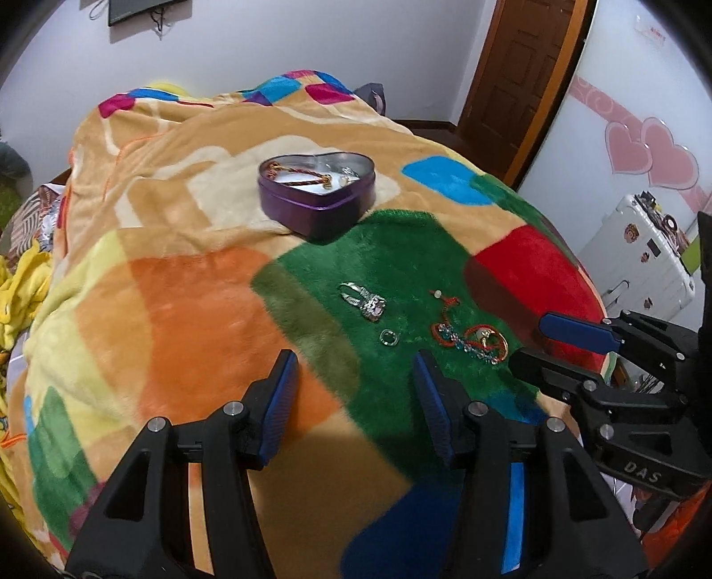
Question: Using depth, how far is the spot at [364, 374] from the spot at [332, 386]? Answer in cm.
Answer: roughly 1.9 centimetres

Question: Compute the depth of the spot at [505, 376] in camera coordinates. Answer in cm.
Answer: I'd say 14.1 centimetres.

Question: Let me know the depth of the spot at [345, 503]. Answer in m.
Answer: Its depth is about 0.086 metres.

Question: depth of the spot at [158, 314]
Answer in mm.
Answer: Around 109 millimetres.

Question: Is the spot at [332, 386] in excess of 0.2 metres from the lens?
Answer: no

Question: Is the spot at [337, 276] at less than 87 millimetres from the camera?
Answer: no

